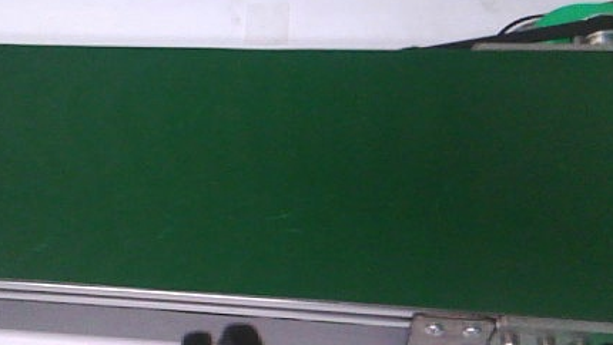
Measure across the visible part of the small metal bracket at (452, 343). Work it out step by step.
Physical span ≈ 3.4 cm
Opposite edges: (408, 342), (488, 344)
Span in the image = √((488 − 408)² + (344 − 342)²) = 80 px
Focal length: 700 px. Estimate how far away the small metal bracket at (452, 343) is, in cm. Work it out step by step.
Distance from the camera = focal length × physical span / span in the image = 700 × 3.4 / 80 = 29.8 cm
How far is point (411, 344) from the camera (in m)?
0.317
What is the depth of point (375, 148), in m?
0.343
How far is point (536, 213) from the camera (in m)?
0.316
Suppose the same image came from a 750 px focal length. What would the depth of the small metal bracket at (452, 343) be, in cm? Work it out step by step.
Distance from the camera = focal length × physical span / span in the image = 750 × 3.4 / 80 = 31.9 cm
